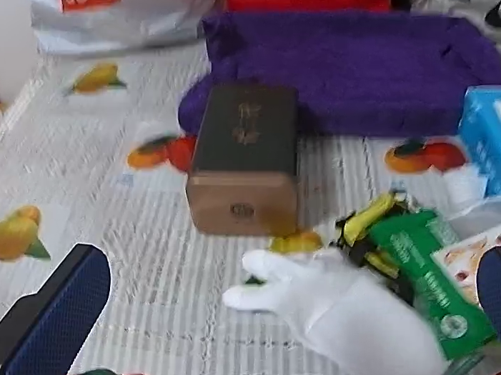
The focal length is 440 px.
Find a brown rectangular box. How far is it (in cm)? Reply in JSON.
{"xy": [246, 160], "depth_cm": 31.7}
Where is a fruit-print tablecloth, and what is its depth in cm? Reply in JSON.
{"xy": [172, 343], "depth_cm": 26.4}
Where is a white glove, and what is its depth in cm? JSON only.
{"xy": [344, 313], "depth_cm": 24.2}
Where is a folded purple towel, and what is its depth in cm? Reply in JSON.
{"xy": [352, 66], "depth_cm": 52.0}
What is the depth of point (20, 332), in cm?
6.6
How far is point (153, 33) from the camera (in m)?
0.527
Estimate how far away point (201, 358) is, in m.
0.257
